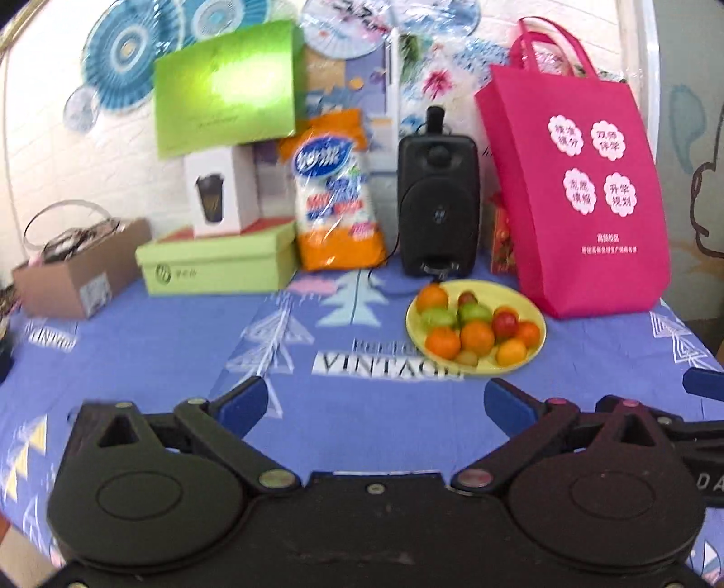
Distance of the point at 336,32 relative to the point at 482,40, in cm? 26.6 cm
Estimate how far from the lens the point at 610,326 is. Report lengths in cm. Maybe 41.8 cm.
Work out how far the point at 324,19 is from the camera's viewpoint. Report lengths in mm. Depth: 454 mm.
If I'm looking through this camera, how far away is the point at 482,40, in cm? It's about 46.4 cm away.
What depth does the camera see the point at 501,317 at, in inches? The camera is 15.0 in from the point at 501,317.
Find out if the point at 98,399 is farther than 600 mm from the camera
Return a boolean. false
